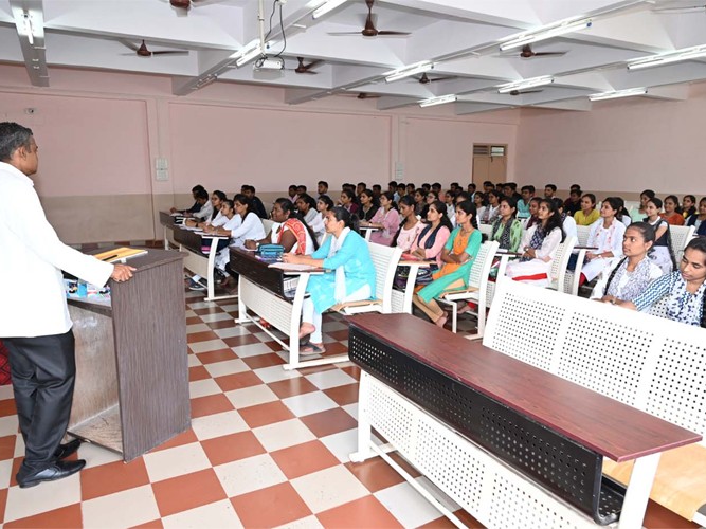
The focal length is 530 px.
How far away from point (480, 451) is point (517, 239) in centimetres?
392

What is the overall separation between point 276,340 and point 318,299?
1.69ft

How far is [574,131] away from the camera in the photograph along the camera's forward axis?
41.0ft

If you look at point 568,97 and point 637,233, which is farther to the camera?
point 568,97

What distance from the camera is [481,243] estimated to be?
444 centimetres

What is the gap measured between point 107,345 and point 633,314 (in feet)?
8.71

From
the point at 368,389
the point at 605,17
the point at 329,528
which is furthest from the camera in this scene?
the point at 605,17

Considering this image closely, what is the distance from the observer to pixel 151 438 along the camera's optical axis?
2694mm

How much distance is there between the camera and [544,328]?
2380mm

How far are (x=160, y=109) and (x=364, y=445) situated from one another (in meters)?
9.10

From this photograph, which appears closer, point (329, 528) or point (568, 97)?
point (329, 528)

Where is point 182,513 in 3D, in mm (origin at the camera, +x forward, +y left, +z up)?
(2213, 710, -1040)

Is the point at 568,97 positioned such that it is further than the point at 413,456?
Yes

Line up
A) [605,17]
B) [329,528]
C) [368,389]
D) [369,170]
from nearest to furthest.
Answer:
[329,528] < [368,389] < [605,17] < [369,170]

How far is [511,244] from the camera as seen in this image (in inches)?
217

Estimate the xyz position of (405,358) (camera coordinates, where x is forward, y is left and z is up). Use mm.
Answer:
(2160, -218, -385)

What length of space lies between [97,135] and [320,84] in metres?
4.14

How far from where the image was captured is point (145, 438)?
265 centimetres

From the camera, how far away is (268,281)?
3.99 meters

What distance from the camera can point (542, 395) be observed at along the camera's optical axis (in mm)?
1697

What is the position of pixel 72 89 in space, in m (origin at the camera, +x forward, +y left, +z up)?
(9.22, 4.85, 3.03)

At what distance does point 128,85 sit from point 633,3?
8406 millimetres

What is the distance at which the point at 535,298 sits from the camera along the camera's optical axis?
96.6 inches
